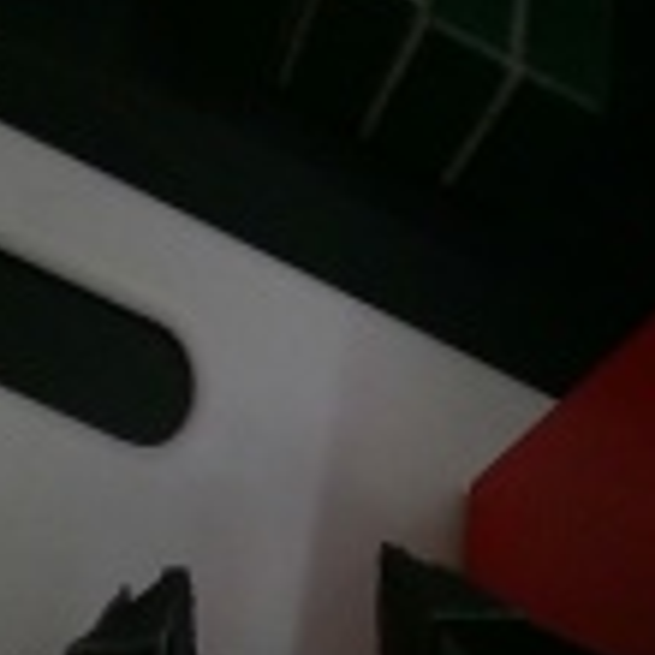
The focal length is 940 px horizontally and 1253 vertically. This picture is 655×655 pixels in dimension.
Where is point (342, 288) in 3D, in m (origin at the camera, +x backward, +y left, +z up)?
(-0.232, -0.003, 0.007)

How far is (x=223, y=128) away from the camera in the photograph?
0.780 feet

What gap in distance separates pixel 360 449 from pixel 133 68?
0.090 meters

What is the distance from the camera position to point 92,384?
0.196m

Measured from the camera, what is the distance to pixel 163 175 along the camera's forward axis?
22.5cm

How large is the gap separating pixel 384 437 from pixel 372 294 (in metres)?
0.032

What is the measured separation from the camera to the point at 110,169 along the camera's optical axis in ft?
0.716

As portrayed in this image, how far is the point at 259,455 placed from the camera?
0.664 ft

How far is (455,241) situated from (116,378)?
9.9 centimetres

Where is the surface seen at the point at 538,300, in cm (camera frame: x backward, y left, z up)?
(-25.7, -5.6, 0.5)

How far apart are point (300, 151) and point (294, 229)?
18 mm

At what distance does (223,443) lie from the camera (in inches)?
7.88

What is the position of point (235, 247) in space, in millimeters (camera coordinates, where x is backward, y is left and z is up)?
(-219, 22, 14)

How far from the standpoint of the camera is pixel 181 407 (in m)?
0.201

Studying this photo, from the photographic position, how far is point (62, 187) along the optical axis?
0.207m

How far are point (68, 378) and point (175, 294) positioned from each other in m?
0.028

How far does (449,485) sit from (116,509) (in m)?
0.078

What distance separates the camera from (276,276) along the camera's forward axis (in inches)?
8.67
